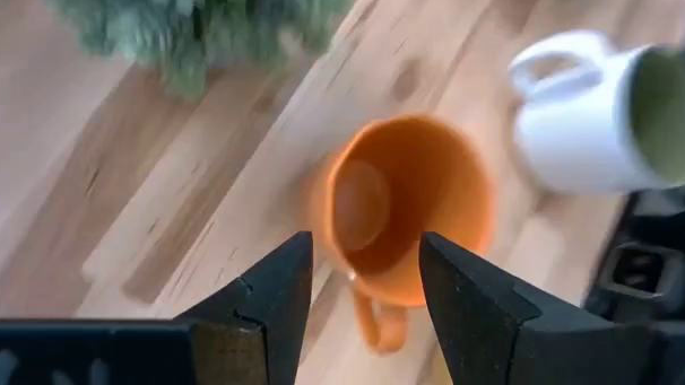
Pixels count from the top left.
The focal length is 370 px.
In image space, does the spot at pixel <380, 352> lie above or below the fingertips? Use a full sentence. In the image, the spot at pixel <380, 352> is below the fingertips.
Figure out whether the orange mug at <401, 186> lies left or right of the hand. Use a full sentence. For alignment with the orange mug at <401, 186>, the direction of travel is right.
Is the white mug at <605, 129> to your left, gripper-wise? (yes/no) no
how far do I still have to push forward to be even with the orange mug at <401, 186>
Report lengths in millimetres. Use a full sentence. Along the tool axis, the orange mug at <401, 186> sits beyond the tool tip by 134mm.
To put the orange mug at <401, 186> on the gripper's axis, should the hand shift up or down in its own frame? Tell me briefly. You'd move down.
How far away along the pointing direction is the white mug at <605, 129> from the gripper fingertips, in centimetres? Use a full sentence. The approach-axis offset between the TCP and the white mug at <605, 129> is 13.8cm.
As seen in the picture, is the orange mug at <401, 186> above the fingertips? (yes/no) Yes.
